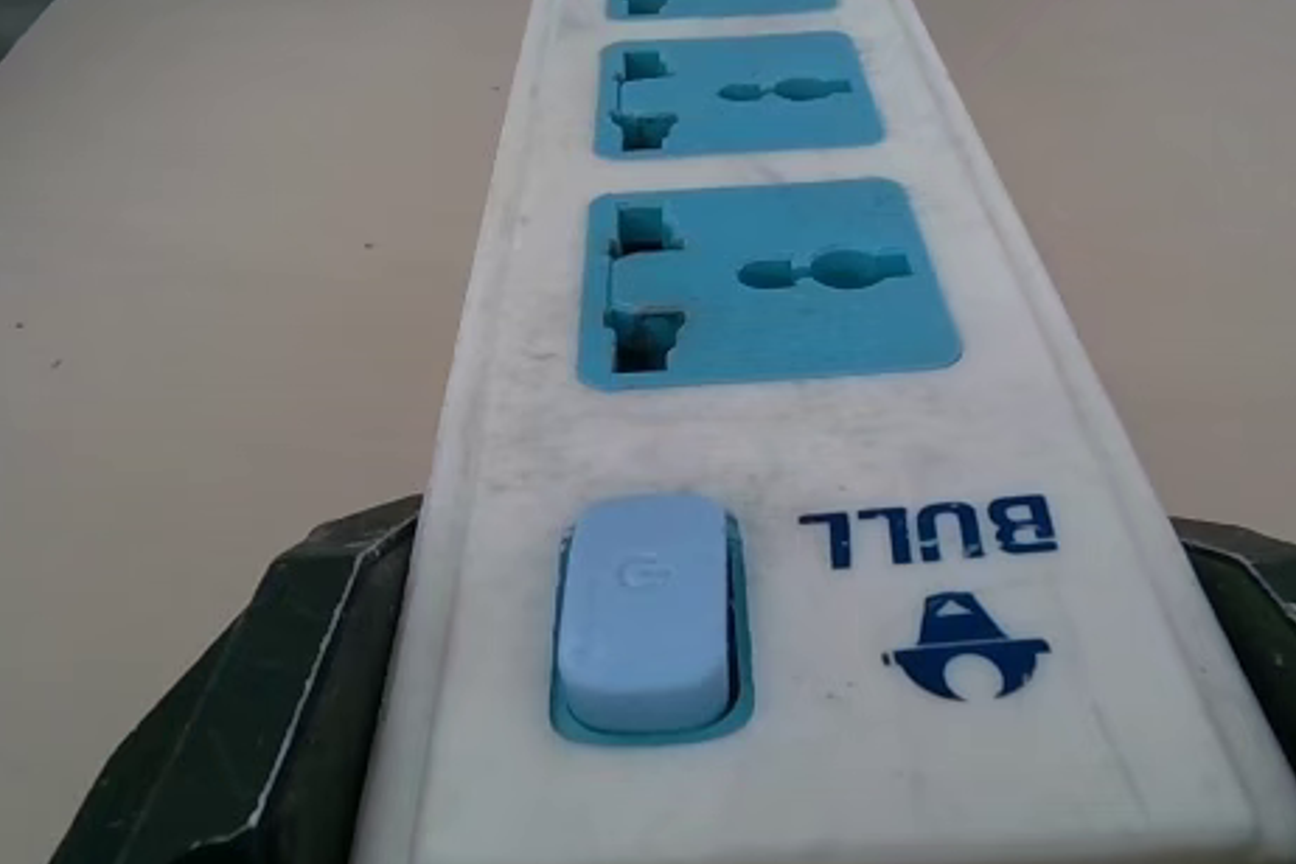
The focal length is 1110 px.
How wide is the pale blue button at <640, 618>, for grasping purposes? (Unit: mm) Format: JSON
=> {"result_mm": 11}
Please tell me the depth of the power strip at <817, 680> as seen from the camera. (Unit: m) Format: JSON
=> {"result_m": 0.070}
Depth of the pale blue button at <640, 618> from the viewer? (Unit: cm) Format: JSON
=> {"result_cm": 6.9}
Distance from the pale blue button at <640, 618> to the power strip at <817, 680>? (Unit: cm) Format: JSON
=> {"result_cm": 1.2}
